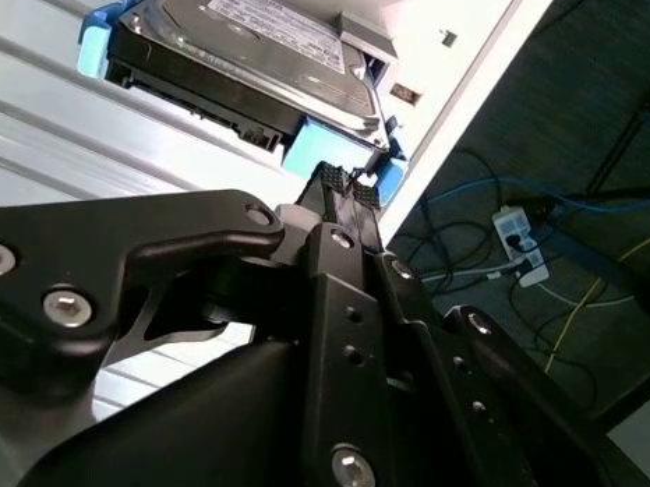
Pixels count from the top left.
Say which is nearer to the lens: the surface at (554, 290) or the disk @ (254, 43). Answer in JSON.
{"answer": "disk @ (254, 43)"}
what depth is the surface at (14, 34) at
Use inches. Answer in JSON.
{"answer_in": 12.4}
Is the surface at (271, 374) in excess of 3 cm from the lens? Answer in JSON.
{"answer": true}
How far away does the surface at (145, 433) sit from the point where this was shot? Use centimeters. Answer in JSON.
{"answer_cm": 6.4}
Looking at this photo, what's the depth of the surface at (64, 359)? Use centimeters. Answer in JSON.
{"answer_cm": 6.6}
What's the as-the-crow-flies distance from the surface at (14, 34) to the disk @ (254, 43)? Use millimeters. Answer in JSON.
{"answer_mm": 196}
